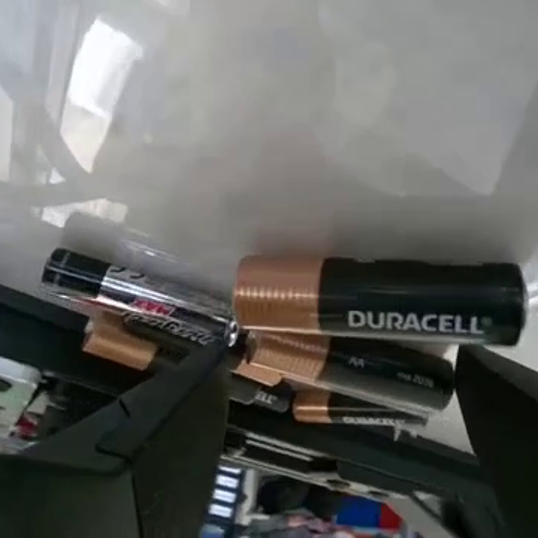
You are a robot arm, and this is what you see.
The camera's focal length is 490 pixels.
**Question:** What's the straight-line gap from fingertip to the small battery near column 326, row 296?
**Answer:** 1.1 inches.

